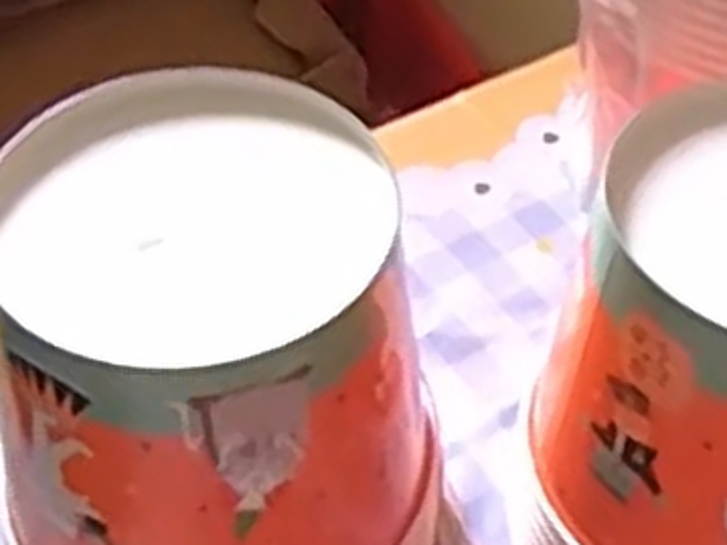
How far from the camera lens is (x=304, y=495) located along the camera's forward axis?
0.470 metres

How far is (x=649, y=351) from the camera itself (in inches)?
17.82

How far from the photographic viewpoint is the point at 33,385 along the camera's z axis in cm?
44.1

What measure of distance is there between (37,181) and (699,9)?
0.868ft

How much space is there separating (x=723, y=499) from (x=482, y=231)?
0.897 ft

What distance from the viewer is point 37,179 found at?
481 millimetres

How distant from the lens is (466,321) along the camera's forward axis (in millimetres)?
671

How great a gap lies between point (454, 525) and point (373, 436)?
127 mm

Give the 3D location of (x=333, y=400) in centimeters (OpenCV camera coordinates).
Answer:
(-0.9, 4.0, 45.1)

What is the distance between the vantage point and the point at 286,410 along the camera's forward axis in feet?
1.436

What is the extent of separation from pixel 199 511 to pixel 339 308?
3.23 inches

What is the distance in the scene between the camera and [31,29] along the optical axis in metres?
1.131

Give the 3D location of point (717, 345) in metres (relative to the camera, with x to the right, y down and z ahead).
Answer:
(0.111, 0.023, 0.437)

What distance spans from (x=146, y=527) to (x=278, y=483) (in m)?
0.045

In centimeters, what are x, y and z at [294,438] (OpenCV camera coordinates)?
(-2.1, 5.1, 44.8)

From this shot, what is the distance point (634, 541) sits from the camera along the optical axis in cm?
50.3

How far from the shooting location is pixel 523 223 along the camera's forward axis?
71.4 cm
